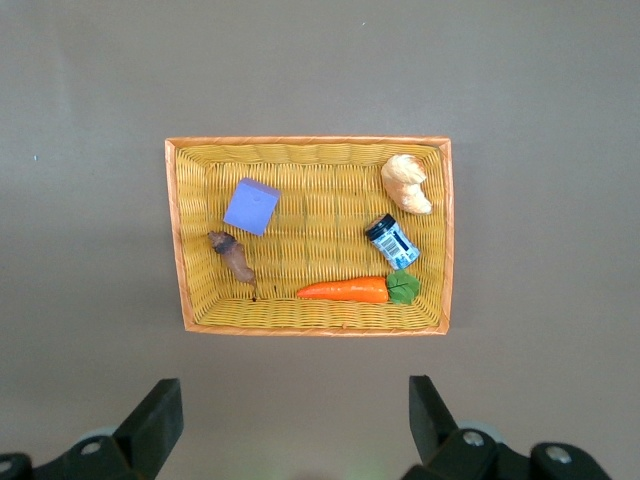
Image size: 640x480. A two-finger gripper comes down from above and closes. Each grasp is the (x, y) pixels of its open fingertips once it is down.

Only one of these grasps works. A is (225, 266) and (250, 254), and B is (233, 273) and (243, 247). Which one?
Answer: A

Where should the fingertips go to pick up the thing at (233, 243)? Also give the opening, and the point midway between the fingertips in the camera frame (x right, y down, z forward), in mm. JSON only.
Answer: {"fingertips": [[225, 268], [252, 252]], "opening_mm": 48, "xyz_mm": [-125, 28, 581]}

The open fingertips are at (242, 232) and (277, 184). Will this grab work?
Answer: Yes

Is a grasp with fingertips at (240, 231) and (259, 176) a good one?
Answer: Yes

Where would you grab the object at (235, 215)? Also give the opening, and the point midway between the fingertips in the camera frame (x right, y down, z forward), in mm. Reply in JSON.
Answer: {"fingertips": [[230, 194], [280, 217]], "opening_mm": 81, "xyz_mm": [-99, -52, 571]}

